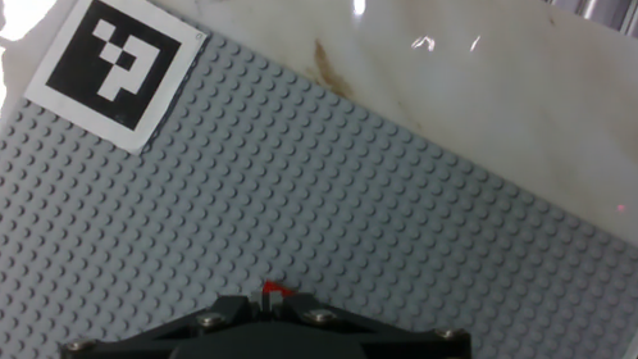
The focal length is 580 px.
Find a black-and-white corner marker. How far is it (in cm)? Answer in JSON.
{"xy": [121, 54], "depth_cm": 29.0}
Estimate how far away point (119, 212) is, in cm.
28.4
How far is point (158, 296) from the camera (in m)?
0.279
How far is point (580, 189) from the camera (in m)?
0.280
